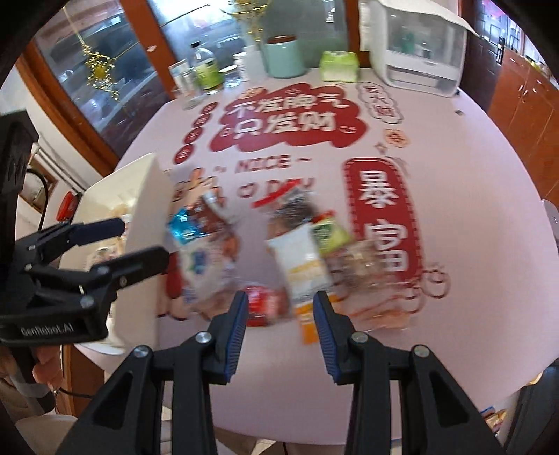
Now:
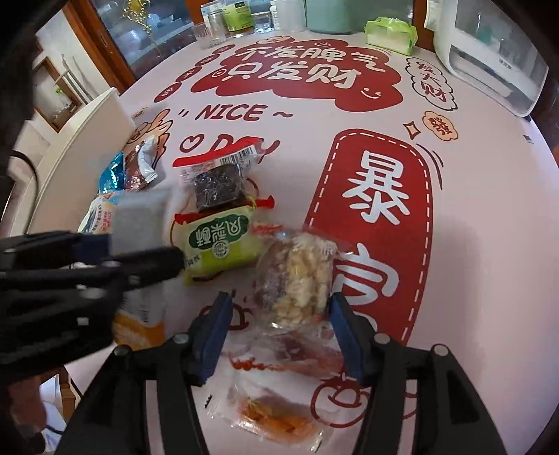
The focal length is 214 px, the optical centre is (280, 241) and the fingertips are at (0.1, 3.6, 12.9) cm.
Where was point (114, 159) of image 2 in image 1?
[178, 214]
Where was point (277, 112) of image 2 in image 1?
[299, 158]
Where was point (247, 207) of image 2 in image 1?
[325, 219]
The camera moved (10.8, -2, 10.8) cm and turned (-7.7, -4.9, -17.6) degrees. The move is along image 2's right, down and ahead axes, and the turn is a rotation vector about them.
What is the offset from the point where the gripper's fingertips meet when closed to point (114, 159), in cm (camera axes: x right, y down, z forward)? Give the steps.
Same point in image 1: (178, 214)
Lens distortion: too large to triangulate
Depth ≈ 19.8 cm
Right of the camera ≈ -21.2 cm
Down from the camera ≈ -10.4 cm
From the fingertips = (right, down, depth) - fingertips = (-21.2, -10.4, 19.8) - (0.1, 3.6, 12.9) = (-21.3, -14.0, 6.9) cm
If I closed now, would that point be between the fingertips? no
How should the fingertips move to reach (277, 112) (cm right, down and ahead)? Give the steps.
Same point in image 1: (299, 158)
Lens distortion: large, but it has little effect on this depth
Corrected for the turn = (299, 158) rotated by (7.7, 4.9, 17.6) degrees = (350, 135)
Parallax in x = 350 - 277 = 73 px
Pixels from centre = 350 - 280 = 70 px
Depth = (focal length × move right - pixels from centre × move ahead) / parallax = (214 × 10.8 - 70 × 10.8) / 73 = (2311.2 - 756) / 73 = 1555.2 / 73 = 21.3 cm
Right of the camera ≈ -0.4 cm
Down from the camera ≈ -14.7 cm
From the fingertips = (right, down, depth) - fingertips = (-0.4, -14.7, 21.3) - (0.1, 3.6, 12.9) = (-0.5, -18.3, 8.4) cm
If I closed now, would that point be between the fingertips? no
